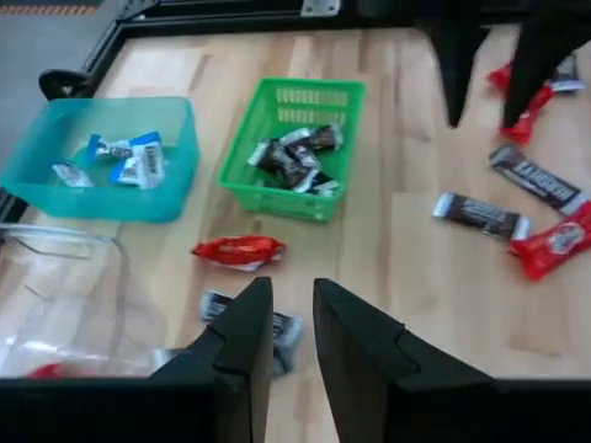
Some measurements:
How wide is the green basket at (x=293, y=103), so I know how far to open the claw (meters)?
Around 0.116 m
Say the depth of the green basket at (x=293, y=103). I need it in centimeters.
Around 44.2 cm
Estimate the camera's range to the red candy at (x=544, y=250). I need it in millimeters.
Around 324 mm
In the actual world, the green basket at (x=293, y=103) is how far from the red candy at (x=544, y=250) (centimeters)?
Around 27.6 cm
